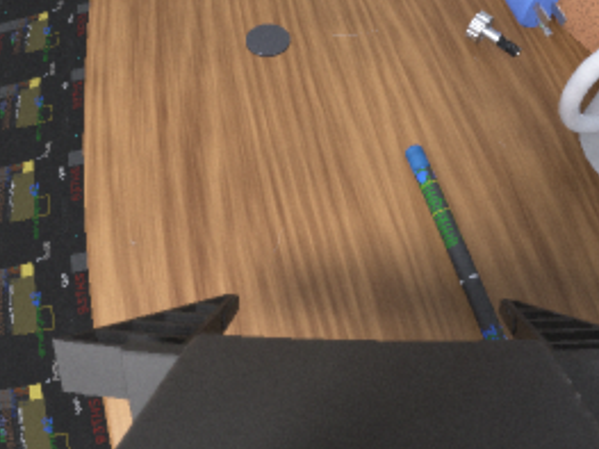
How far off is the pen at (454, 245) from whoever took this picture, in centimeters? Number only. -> 23.5
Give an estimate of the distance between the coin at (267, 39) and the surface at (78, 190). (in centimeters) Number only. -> 115.5
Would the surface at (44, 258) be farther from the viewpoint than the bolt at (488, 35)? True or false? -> True.
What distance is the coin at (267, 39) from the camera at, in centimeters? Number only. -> 29.3
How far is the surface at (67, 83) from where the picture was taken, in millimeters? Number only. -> 1463
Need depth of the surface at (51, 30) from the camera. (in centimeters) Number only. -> 155.6
